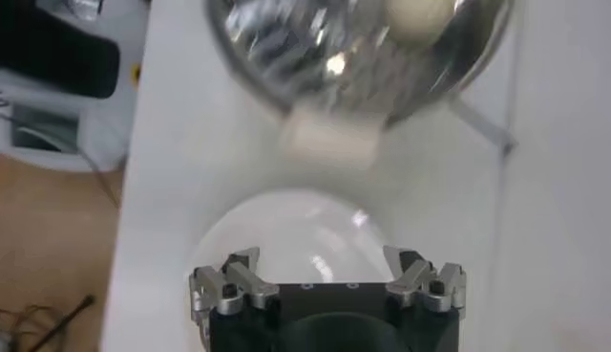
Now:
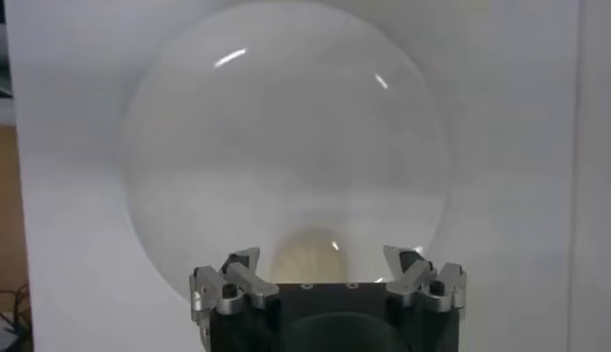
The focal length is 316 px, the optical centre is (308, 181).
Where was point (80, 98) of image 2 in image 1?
[161, 229]
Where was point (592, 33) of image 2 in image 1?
[502, 221]
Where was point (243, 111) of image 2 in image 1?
[266, 251]
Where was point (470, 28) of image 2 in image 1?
[423, 209]
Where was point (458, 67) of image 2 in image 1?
[412, 234]
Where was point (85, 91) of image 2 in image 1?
[165, 225]
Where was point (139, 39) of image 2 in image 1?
[206, 196]
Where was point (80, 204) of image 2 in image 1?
[146, 300]
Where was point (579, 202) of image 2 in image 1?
[486, 334]
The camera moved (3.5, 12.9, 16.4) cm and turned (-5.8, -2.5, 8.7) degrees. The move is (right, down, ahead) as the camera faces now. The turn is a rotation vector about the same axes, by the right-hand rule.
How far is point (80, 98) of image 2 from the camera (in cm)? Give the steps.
In image 1: (161, 229)
Lens distortion: small
Without the rotation = (161, 229) rotated by (5.8, 2.5, -8.7) degrees = (185, 216)
Parallax in y = 216 - 98 = 118 px
Pixels from centre = 216 - 181 = 35 px
Depth = (focal length · move down - pixels from centre · move ahead) / parallax = (316 · 12.9 - 35 · 16.4) / 118 = (4076.4 - 574) / 118 = 3502.4 / 118 = 29.7 cm
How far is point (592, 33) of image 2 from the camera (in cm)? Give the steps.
In image 1: (502, 221)
Lens distortion: small
Without the rotation = (502, 221) rotated by (5.8, 2.5, -8.7) degrees = (522, 158)
Parallax in y = 158 - 33 = 125 px
Pixels from centre = 158 - 181 = -23 px
Depth = (focal length · move down - pixels from centre · move ahead) / parallax = (316 · 12.9 - (-23) · 16.4) / 125 = (4076.4 - (-377.2)) / 125 = 4453.6 / 125 = 35.6 cm
